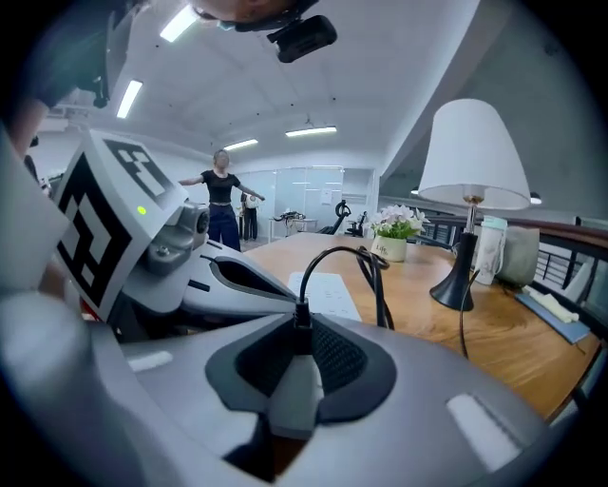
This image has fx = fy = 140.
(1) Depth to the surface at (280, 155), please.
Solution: 4013 mm, roughly.
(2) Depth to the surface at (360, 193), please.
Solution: 3910 mm, roughly.
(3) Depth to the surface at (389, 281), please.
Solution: 286 mm, roughly.
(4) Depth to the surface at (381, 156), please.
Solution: 3225 mm, roughly.
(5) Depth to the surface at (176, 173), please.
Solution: 3207 mm, roughly.
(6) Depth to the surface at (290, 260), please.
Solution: 401 mm, roughly.
